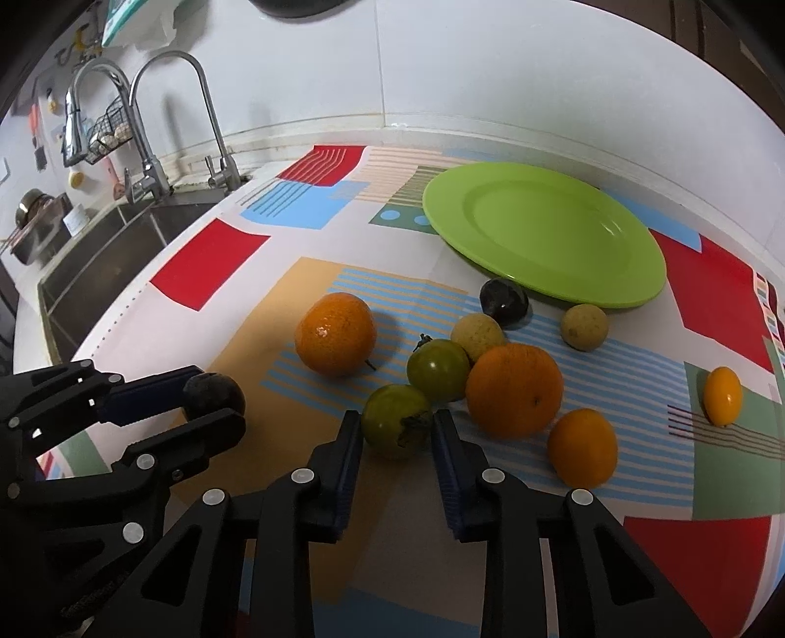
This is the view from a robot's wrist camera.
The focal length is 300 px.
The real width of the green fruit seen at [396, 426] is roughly 2.6 centimeters.
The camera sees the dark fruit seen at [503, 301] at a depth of 15.1 centimeters.
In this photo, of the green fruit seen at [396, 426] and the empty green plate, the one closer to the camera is the green fruit.
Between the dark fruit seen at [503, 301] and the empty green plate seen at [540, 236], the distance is 10.6 centimeters.
